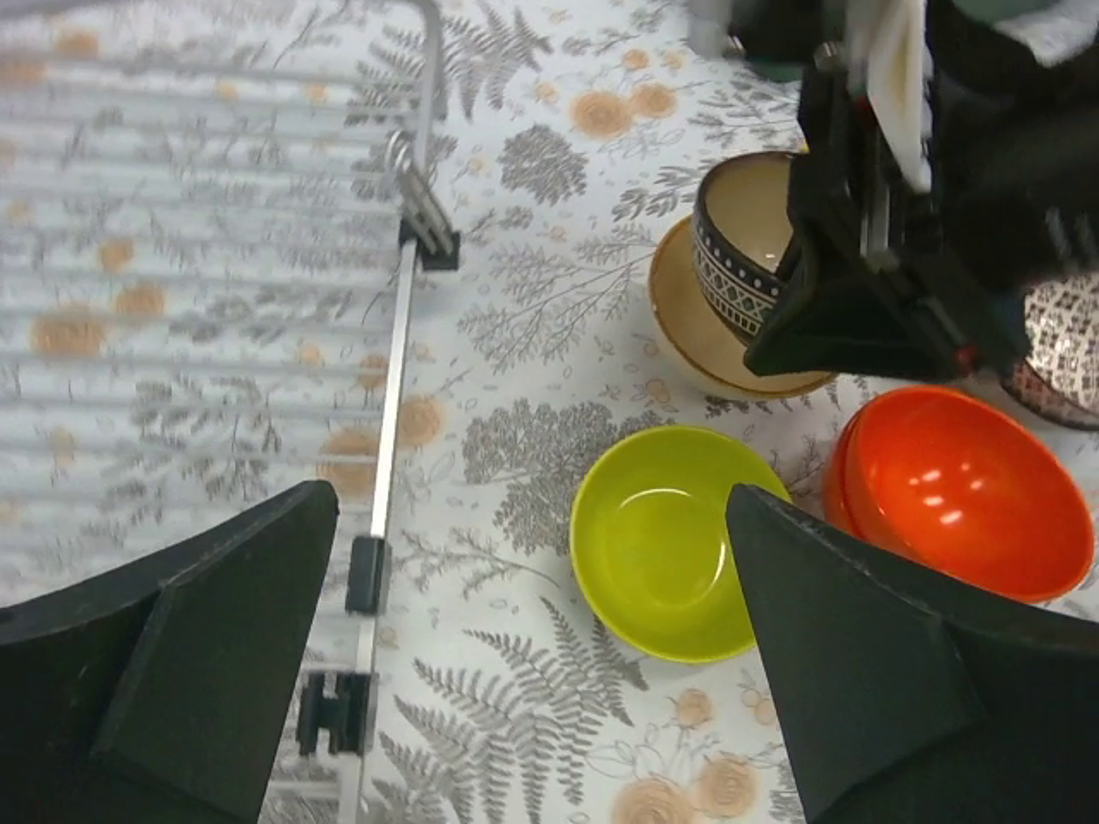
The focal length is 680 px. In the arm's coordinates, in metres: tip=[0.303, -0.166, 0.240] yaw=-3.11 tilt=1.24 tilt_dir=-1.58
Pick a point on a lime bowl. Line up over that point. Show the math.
Lime bowl: at (668, 541)
Going straight down, the gripper lands at: (481, 598)
Gap right in the image ≈ 0.098 m
Gap up in the image ≈ 0.030 m
Image right, in the arm's axes = (cos(yaw), sin(yaw)) = (cos(-3.11), sin(-3.11)) = (-1.000, -0.032)
Image up, in the arm's axes = (-sin(yaw), cos(yaw)) = (0.032, -1.000)
Move = gap right × image right + gap up × image up = 0.098 × (-1.000, -0.032) + 0.030 × (0.032, -1.000) = (-0.097, -0.033) m
Goal = tip + move = (0.303, -0.166) + (-0.097, -0.033) = (0.206, -0.199) m
Distance to move = √((-0.097)² + (-0.033)²) = 0.102 m
Lined up to begin with (within 0.02 m)? 0.102 ≥ 0.02, so no
